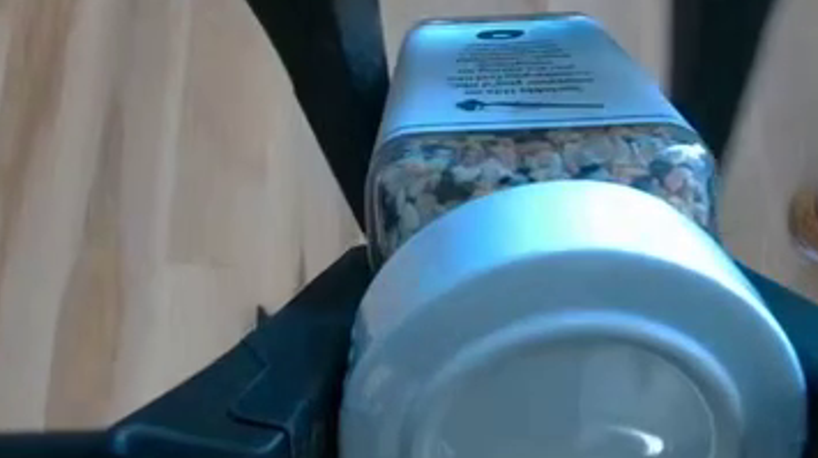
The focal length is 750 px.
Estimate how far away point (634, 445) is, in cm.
7.0
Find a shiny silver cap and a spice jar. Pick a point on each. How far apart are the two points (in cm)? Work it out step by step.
Shiny silver cap: at (577, 392), depth ≈ 6.9 cm
Spice jar: at (542, 113), depth ≈ 9.7 cm
Gap in the image plane ≈ 2.7 cm
Depth gap = 9.7 − 6.9 = 2.8 cm
Straight-line distance = √(gap in the image plane² + depth gap²) = √(2.7² + 2.8²) = 3.9 cm
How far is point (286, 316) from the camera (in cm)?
8.1
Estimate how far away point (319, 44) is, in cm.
12.2
